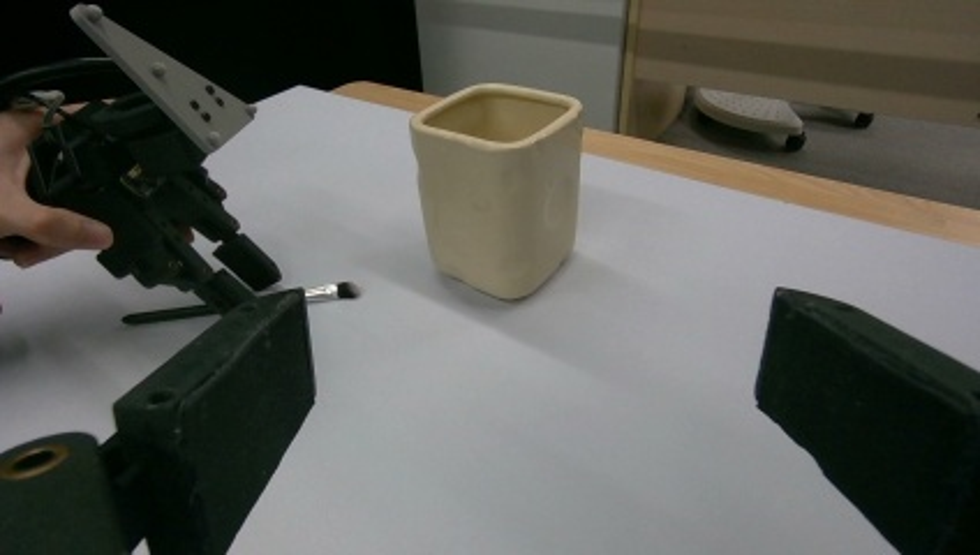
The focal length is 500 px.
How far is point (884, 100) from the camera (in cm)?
117.5
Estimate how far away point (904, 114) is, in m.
1.167
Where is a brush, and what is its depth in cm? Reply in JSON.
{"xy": [329, 292], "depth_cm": 33.6}
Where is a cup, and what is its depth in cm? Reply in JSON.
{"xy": [502, 188], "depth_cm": 25.9}
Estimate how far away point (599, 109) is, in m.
1.570
